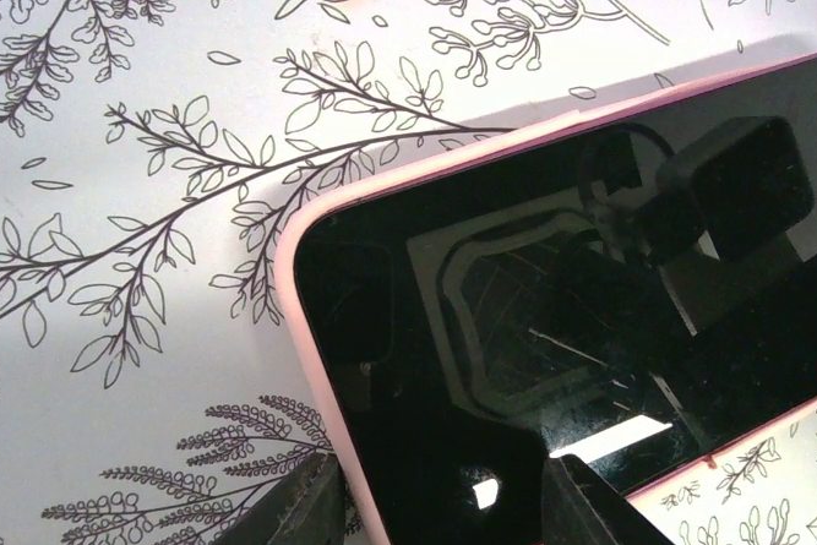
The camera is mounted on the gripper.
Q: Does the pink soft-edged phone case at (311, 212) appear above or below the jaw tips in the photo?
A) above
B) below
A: A) above
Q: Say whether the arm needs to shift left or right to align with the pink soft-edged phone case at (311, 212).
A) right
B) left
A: B) left
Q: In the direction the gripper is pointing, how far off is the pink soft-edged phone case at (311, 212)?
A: 0.016m
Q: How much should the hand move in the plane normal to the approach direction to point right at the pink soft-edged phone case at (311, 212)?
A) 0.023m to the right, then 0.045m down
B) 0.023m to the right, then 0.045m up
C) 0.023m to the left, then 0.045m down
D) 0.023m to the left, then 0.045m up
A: D) 0.023m to the left, then 0.045m up
